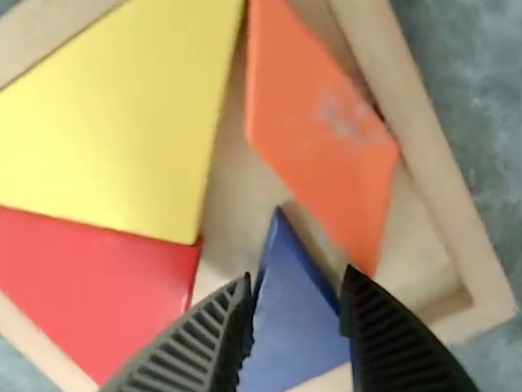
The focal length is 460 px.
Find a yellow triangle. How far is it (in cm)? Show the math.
Pixel: (98, 139)
Edges: (76, 220), (119, 7)
Apparent size = √((119 - 76)² + (220 - 7)²) = 217 px
Actual size ≈ 4.7 cm
Distance = focal length · actual size / apparent size = 460 · 4.7 / 217 = 10.0 cm
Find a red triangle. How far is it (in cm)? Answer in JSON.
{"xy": [101, 289], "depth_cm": 11.4}
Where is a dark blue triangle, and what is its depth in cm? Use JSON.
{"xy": [298, 346], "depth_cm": 13.2}
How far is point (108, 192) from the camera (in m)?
0.104
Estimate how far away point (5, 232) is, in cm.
10.6
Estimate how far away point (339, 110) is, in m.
0.098
